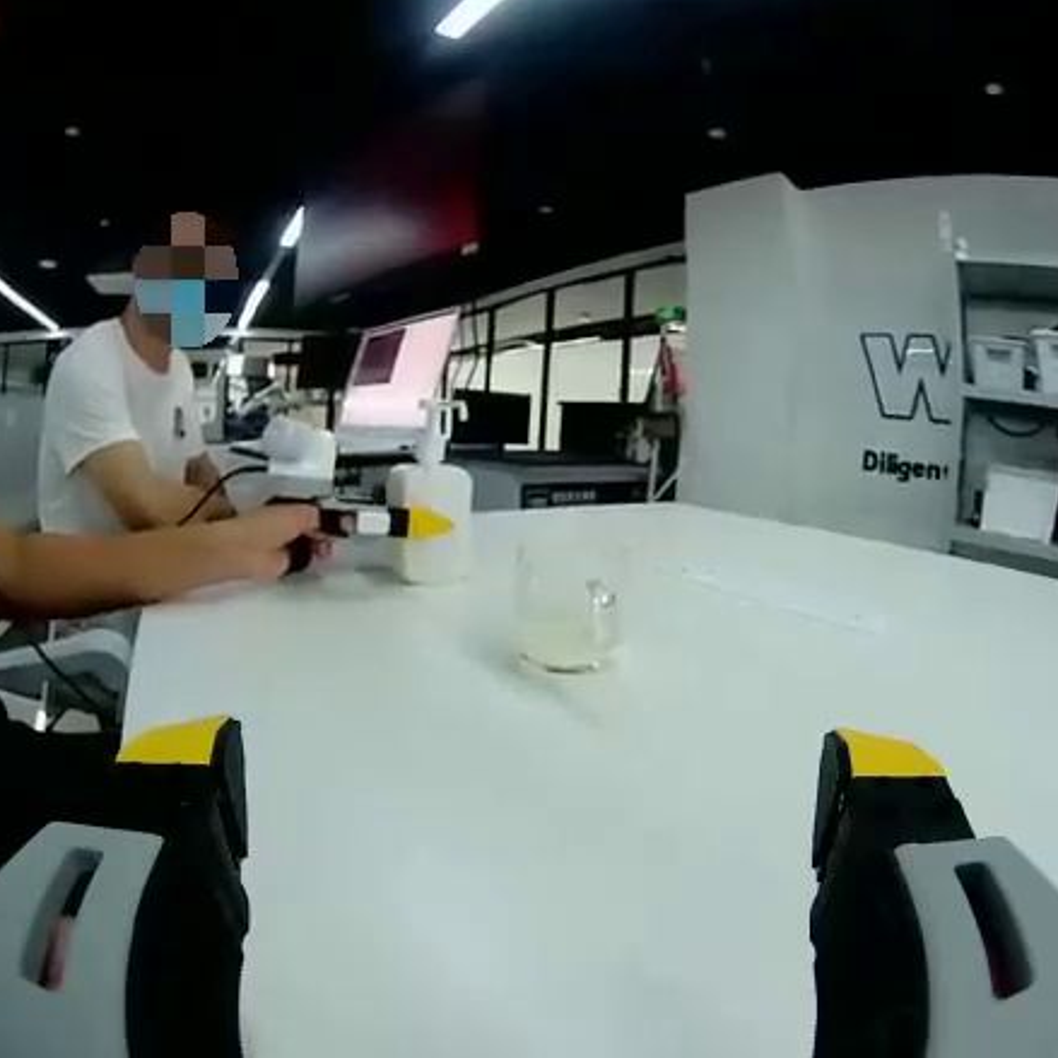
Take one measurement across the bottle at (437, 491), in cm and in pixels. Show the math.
Real span ≈ 9.1 cm
Edge pixels: (386, 491), (471, 491)
Span in pixels = 471 − 386 = 85 px
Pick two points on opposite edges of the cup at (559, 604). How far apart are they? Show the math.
Real span ≈ 6.9 cm
Edge pixels: (516, 604), (620, 604)
Span in pixels = 620 − 516 = 104 px
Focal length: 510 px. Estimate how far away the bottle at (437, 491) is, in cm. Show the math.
Distance from the camera = focal length × real span / span in pixels = 510 × 9.1 / 85 = 54.6 cm
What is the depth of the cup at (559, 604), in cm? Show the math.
Distance from the camera = focal length × real span / span in pixels = 510 × 6.9 / 104 = 33.8 cm
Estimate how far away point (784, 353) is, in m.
2.44
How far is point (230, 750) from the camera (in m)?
0.09
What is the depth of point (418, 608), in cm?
44.4
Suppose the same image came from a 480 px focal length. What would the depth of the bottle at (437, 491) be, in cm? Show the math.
Distance from the camera = focal length × real span / span in pixels = 480 × 9.1 / 85 = 51.4 cm
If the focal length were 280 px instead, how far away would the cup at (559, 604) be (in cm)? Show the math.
Distance from the camera = focal length × real span / span in pixels = 280 × 6.9 / 104 = 18.6 cm
